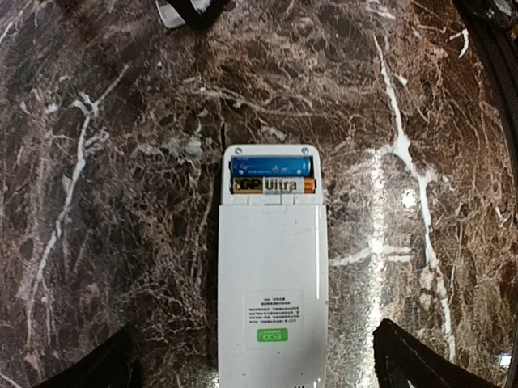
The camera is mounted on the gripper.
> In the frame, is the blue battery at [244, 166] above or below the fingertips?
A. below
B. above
B.
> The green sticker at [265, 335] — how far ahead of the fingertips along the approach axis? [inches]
0.9 in
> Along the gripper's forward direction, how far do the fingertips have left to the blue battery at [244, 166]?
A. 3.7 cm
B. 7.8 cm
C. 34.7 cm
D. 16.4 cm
B.
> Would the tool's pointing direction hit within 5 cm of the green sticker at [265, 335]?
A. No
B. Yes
B.
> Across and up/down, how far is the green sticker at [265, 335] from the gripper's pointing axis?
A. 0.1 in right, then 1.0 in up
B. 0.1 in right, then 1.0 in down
B.
